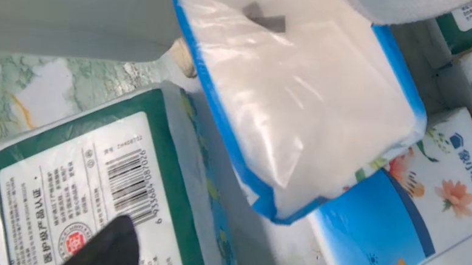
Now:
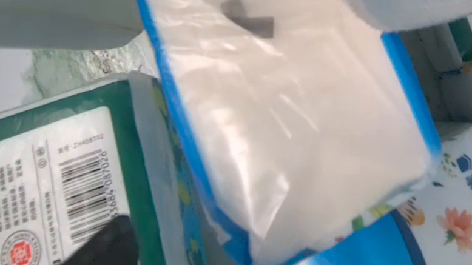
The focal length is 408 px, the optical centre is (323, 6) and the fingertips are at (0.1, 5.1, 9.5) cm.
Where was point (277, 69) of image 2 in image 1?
[289, 56]
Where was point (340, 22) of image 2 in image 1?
[338, 16]
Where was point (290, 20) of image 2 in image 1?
[298, 17]
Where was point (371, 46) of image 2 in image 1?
[364, 35]
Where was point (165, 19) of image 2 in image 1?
[199, 22]
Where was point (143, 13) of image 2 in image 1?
[181, 19]
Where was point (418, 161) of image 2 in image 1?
[406, 121]
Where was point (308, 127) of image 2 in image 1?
[316, 99]
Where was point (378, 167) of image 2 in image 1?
[375, 129]
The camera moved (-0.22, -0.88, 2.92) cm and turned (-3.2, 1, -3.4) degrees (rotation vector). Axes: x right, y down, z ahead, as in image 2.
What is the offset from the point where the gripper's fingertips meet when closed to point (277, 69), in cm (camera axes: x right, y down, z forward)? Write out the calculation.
Match in image 1: (289, 56)
Lens distortion: small
With the camera's turn undone = (289, 56) rotated by (3.2, -1, 3.4) degrees = (280, 31)
Disparity in y = 31 − 69 = -38 px
Pixels from centre = 31 − 6 = 25 px
Depth = (focal length × move down − pixels from centre × move ahead) / disparity = (408 × (-0.88) − 25 × 2.92) / (-38) = (-359.04 − 73) / (-38) = -432.04 / (-38) = 11.4 cm
Right of the camera ≈ -1.3 cm
Down from the camera ≈ 1.6 cm
From the fingertips = (right, down, depth) − fingertips = (-1.3, 1.6, 11.4) − (0.1, 5.1, 9.5) = (-1.4, -3.5, 1.9) cm
Would the fingertips close on that exact spot? no
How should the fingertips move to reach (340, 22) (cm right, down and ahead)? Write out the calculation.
Match in image 1: (338, 16)
Lens distortion: small
With the camera's turn undone = (338, 16) rotated by (3.2, -1, 3.4) degrees = (331, -6)
Disparity in y = -6 − 22 = -28 px
Pixels from centre = -6 − 6 = -12 px
Depth = (focal length × move down − pixels from centre × move ahead) / disparity = (408 × (-0.88) − (-12) × 2.92) / (-28) = (-359.04 − (-35.04)) / (-28) = -324 / (-28) = 11.6 cm
Right of the camera = (x − centre x) × depth / focal length = (340 − 323) × 11.6 / 408 = 0.5 cm
Down from the camera = (y − centre y) × depth / focal length = (22 − 6) × 11.6 / 408 = 0.5 cm
From the fingertips = (right, down, depth) − fingertips = (0.5, 0.5, 11.6) − (0.1, 5.1, 9.5) = (0.4, -4.6, 2.1) cm
Would the fingertips close on that exact spot? no
